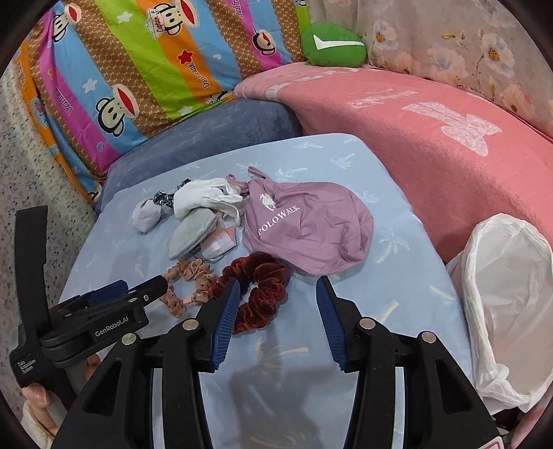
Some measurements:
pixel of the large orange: no large orange in this image
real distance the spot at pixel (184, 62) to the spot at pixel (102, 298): 92.2 cm
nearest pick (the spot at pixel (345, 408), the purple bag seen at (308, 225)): the spot at pixel (345, 408)
